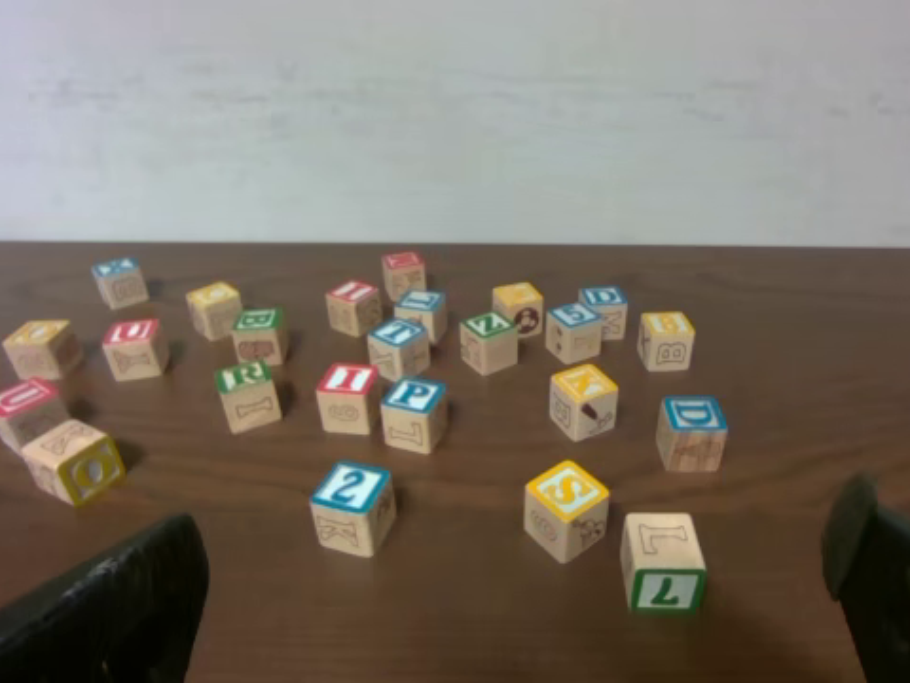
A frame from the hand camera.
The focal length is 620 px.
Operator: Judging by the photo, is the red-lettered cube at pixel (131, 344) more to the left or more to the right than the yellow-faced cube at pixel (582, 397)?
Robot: left
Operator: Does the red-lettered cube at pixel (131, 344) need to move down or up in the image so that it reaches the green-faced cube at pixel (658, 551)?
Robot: down
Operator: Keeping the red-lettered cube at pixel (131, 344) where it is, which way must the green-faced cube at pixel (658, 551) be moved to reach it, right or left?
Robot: left
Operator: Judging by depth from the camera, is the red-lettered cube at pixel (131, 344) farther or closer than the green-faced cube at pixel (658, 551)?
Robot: farther
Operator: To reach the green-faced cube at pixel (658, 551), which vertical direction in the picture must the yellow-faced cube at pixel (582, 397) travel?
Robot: down
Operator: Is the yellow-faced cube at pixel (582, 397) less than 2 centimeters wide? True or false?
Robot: False
